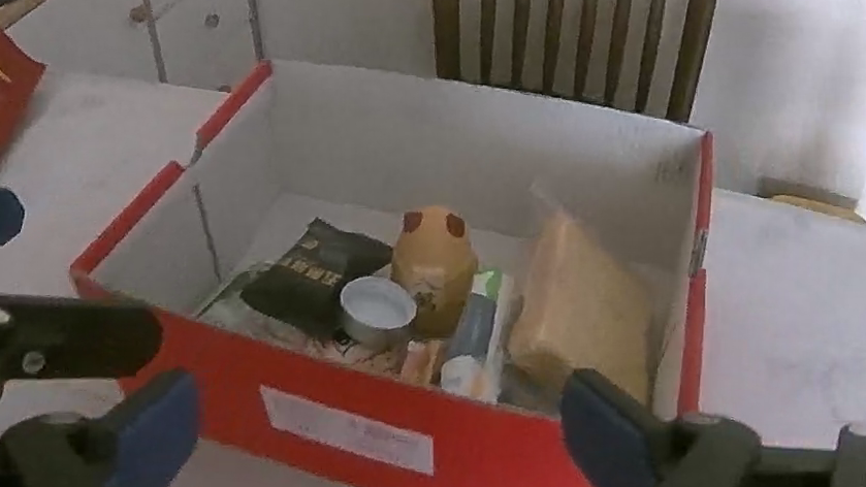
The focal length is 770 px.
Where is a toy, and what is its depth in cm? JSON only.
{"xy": [431, 263], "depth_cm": 39.6}
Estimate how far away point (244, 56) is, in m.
1.325
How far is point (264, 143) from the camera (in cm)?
49.1
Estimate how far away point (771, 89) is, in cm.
113.1
